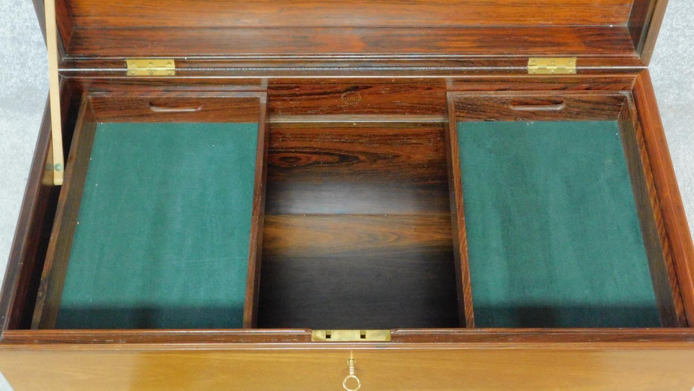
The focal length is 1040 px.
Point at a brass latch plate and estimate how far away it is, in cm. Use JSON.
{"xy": [350, 335], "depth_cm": 90.4}
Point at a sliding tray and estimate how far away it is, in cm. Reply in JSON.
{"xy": [159, 214], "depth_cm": 103.7}
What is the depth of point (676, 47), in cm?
134.1
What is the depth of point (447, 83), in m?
1.063
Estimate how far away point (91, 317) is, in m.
0.967
